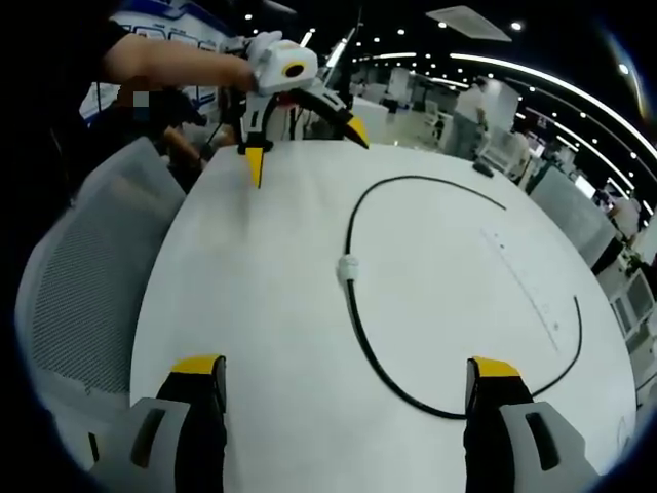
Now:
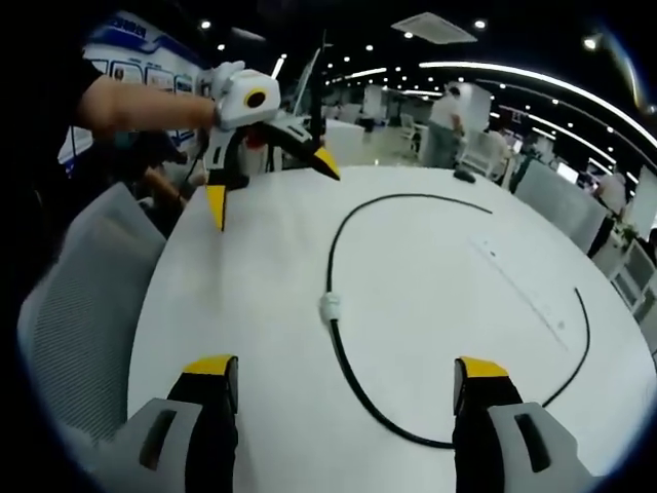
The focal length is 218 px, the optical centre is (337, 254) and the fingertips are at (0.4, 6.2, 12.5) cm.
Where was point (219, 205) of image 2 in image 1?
[257, 165]
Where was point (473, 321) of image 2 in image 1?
[478, 307]
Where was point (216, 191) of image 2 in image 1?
[254, 152]
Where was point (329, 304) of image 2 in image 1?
[347, 266]
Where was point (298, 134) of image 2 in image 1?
[332, 102]
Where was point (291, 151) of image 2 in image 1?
[326, 117]
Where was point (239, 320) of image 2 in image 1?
[258, 274]
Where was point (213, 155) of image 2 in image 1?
[250, 119]
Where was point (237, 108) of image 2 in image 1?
[275, 76]
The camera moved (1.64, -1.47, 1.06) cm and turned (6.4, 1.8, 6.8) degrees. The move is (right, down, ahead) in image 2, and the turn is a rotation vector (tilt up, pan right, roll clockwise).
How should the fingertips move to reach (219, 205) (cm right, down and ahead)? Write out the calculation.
Match in image 1: (257, 165)
Lens distortion: too large to triangulate
Estimated depth ≈ 21.2 cm
Right of the camera ≈ -13.1 cm
Down from the camera ≈ -5.4 cm
Offset = (right, down, depth) - fingertips = (-13.1, -5.4, 21.2) - (0.4, 6.2, 12.5) = (-13.5, -11.6, 8.7) cm
Would closing now pinch that exact spot? no
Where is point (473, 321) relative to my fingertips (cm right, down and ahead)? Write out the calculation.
Match in image 1: (478, 307)
Lens distortion: too large to triangulate
Estimated depth ≈ 23.1 cm
Right of the camera ≈ 17.6 cm
Down from the camera ≈ 8.7 cm
Offset = (right, down, depth) - fingertips = (17.6, 8.7, 23.1) - (0.4, 6.2, 12.5) = (17.2, 2.5, 10.6) cm
Would closing now pinch that exact spot? no
